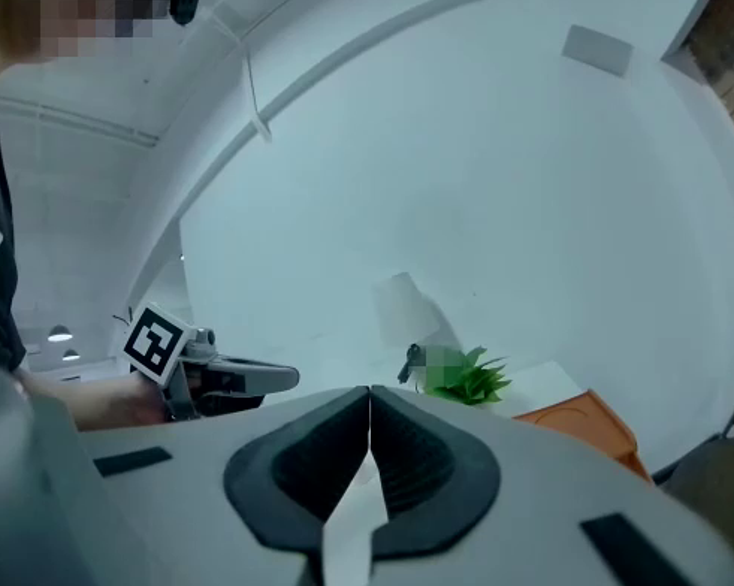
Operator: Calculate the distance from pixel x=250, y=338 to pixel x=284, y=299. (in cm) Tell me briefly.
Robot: Just about 33.0 cm.
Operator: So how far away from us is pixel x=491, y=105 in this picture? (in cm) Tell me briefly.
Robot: 51.5 cm or so.
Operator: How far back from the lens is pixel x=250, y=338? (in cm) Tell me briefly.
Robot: About 103.5 cm.
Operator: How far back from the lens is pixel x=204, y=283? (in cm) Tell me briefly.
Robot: I'd say 120.6 cm.
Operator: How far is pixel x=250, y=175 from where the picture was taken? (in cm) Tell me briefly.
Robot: Roughly 96.6 cm from the viewpoint.
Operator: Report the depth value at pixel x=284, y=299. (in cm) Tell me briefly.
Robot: Somewhere near 90.8 cm.
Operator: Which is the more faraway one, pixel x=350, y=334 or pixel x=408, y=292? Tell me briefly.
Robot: The farther one is pixel x=350, y=334.
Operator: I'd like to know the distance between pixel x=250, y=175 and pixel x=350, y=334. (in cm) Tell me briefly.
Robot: 91.6 cm or so.
